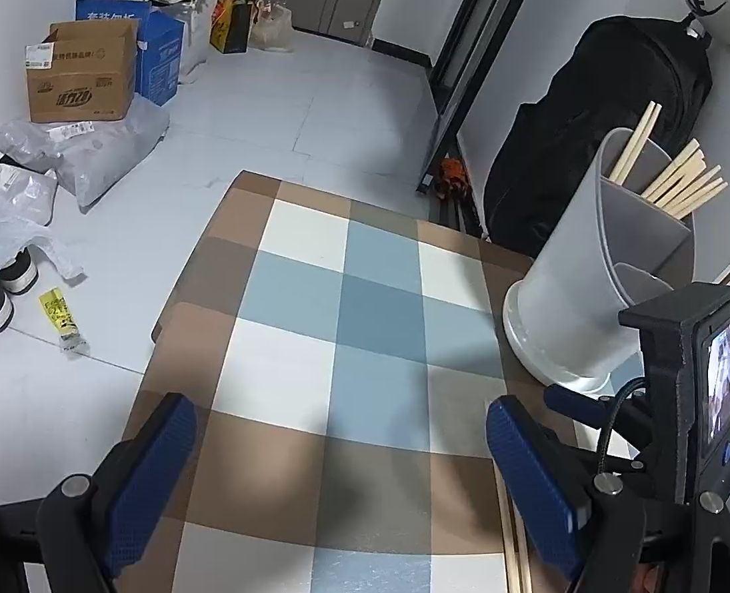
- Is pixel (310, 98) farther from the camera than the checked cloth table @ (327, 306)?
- Yes.
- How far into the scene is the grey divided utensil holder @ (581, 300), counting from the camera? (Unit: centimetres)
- Approximately 23.7 cm.
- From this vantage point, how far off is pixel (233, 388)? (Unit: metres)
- Approximately 0.211 m.
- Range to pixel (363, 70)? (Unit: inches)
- Approximately 70.5 in.
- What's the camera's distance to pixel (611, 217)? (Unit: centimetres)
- Approximately 23.9 cm.
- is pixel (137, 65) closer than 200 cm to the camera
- Yes.
